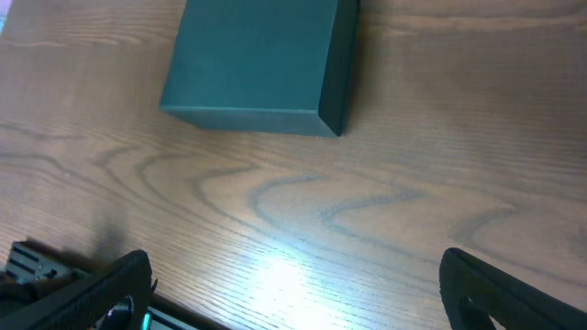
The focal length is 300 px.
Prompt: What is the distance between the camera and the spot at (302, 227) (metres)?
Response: The spot at (302, 227) sits about 0.346 metres away.

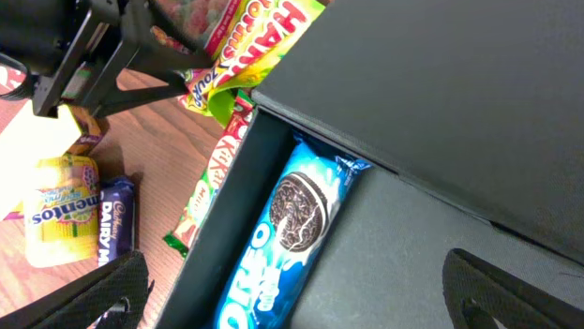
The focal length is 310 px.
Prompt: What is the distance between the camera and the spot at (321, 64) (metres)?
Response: The spot at (321, 64) sits about 0.162 metres away.

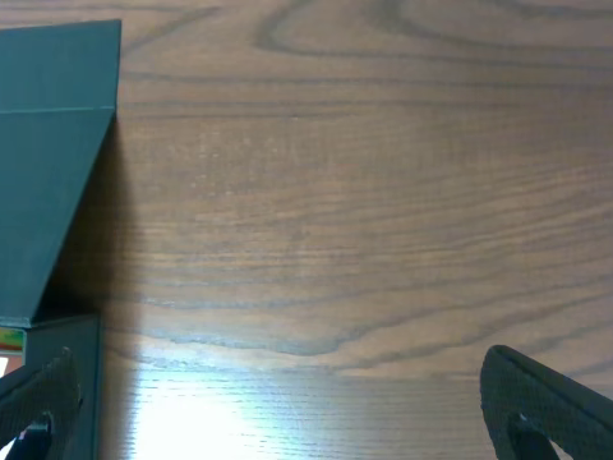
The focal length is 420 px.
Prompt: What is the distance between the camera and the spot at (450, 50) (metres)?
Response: The spot at (450, 50) sits about 0.309 metres away.

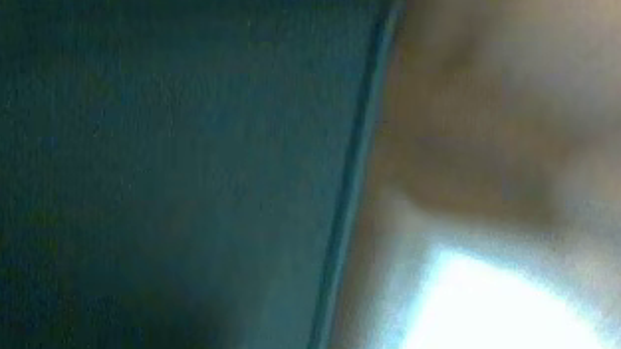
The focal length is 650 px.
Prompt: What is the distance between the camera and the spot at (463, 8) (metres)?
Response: The spot at (463, 8) sits about 0.102 metres away.

